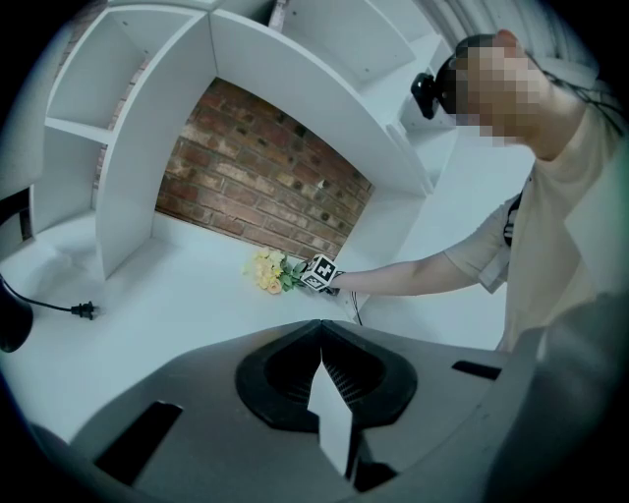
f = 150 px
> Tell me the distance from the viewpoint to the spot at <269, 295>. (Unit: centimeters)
43.0
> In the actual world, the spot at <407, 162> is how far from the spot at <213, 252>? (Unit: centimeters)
60.7
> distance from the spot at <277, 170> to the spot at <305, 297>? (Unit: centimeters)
45.7
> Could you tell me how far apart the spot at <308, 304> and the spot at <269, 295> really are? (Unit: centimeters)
13.9
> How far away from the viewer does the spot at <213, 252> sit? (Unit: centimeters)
41.5
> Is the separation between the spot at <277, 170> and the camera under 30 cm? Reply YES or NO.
NO
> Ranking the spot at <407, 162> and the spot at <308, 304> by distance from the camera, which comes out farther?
spot at <308, 304>
